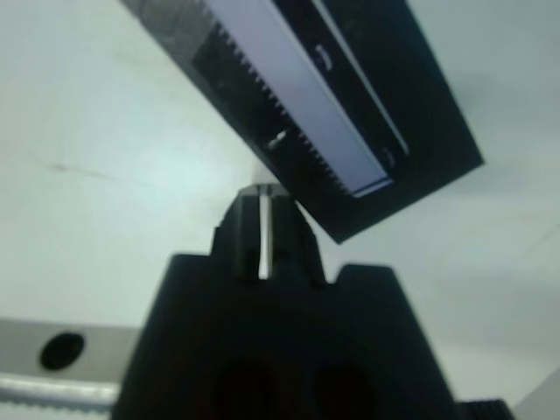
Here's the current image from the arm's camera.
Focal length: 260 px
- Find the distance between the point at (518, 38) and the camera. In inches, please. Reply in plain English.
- It's 3.8 inches away.
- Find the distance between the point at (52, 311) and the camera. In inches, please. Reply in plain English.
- It's 7.0 inches away.
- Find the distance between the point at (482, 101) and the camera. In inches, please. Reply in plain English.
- It's 4.3 inches away.
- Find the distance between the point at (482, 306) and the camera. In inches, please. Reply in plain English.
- It's 7.2 inches away.
